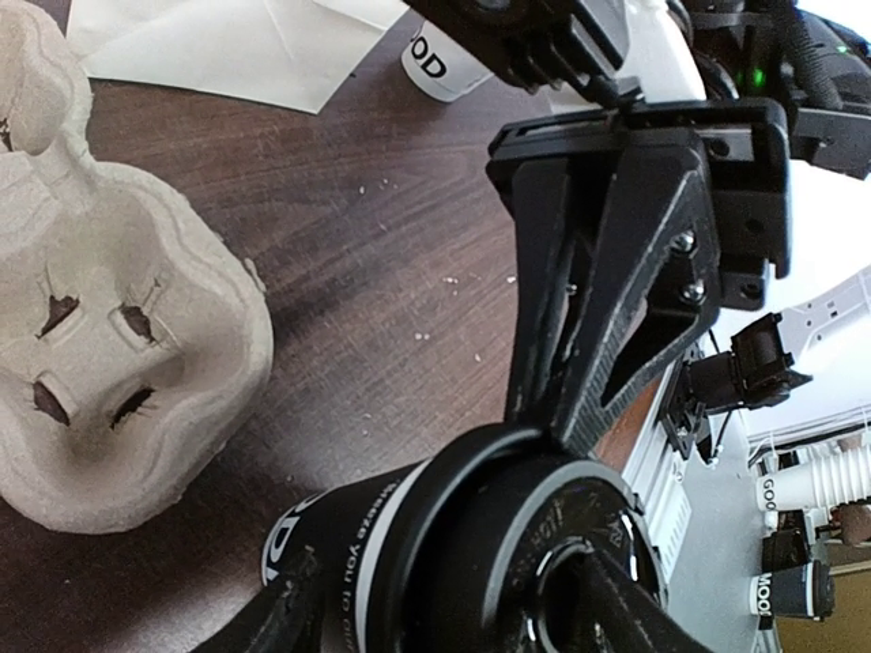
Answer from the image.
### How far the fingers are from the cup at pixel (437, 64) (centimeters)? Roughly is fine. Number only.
33

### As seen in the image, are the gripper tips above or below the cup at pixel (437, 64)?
below

